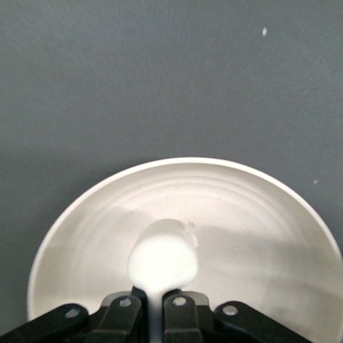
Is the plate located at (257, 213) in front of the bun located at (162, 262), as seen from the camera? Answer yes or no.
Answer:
No.
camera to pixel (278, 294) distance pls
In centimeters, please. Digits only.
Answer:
21.2
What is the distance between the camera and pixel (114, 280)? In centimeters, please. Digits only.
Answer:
21.2
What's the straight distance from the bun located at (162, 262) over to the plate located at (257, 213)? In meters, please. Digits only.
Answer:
0.094
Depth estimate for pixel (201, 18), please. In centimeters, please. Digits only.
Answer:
18.8
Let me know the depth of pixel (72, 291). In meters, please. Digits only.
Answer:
0.203
